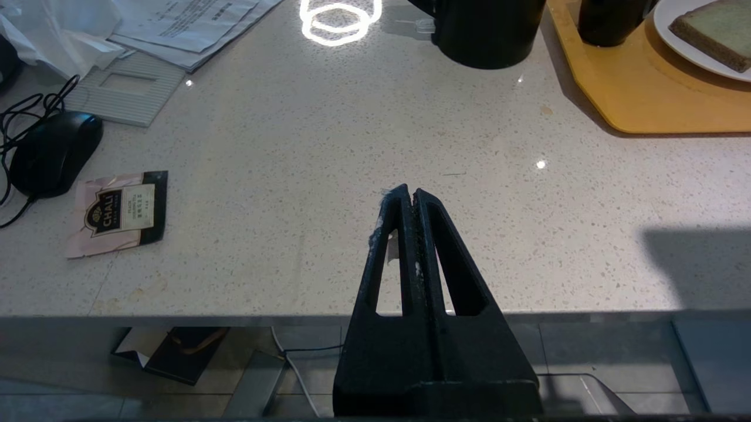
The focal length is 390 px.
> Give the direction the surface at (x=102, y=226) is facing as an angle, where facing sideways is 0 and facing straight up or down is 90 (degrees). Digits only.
80
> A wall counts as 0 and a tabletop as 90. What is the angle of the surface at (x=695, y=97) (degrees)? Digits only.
90
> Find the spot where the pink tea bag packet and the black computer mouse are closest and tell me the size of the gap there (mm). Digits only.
9
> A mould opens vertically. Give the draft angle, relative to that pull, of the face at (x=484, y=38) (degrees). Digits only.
6
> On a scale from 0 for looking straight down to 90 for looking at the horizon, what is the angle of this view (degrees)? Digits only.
32
